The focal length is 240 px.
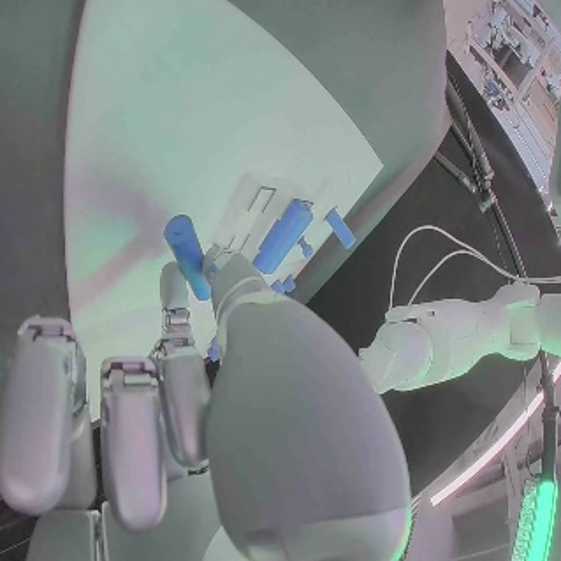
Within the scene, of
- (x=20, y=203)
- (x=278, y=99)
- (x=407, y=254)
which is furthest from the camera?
(x=407, y=254)

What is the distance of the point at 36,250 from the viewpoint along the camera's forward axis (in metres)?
0.071

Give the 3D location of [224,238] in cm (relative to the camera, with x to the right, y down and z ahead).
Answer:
(-4.2, -2.6, 17.7)

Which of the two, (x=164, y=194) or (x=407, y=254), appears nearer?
(x=164, y=194)

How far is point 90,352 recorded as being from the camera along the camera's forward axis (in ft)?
0.472

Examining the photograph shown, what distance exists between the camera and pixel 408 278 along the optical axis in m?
0.715

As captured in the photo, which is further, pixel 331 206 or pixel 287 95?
pixel 331 206

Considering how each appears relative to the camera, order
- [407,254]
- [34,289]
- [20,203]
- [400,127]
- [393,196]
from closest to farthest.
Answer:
[20,203]
[34,289]
[400,127]
[393,196]
[407,254]

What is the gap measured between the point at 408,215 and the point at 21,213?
2.701 feet

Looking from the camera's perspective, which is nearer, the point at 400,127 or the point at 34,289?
the point at 34,289

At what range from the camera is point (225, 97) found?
0.103m

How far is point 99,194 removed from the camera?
8.3 cm

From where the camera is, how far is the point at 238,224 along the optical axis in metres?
0.167

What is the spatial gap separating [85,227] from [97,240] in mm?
11

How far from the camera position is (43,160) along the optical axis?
0.184ft

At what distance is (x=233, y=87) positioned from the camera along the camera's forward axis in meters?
0.102

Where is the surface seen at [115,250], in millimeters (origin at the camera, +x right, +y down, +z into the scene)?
(-90, -17, 110)

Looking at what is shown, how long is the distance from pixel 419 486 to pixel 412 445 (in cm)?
21.4

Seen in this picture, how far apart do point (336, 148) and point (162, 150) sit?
16.7 centimetres

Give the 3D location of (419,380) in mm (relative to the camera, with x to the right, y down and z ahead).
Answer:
(229, 117, 342)

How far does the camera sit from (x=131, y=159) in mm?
86

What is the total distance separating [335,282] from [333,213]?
1.896 ft

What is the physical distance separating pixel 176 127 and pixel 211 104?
1.9cm
